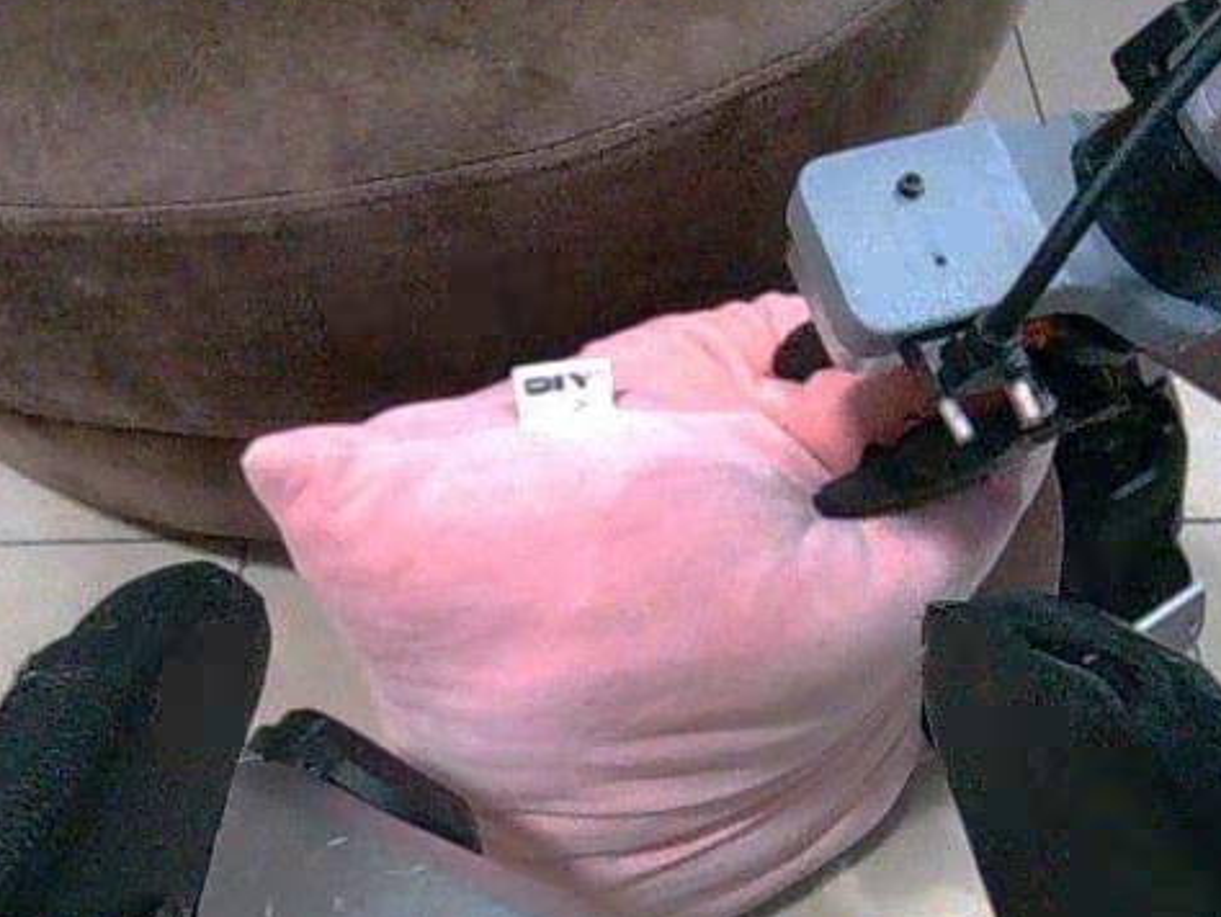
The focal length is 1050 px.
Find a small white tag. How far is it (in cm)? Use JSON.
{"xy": [562, 392], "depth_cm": 32.8}
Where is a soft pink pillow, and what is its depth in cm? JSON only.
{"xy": [614, 629], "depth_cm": 33.9}
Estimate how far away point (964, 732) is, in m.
0.10
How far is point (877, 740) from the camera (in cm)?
44.9
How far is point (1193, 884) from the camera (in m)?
0.07
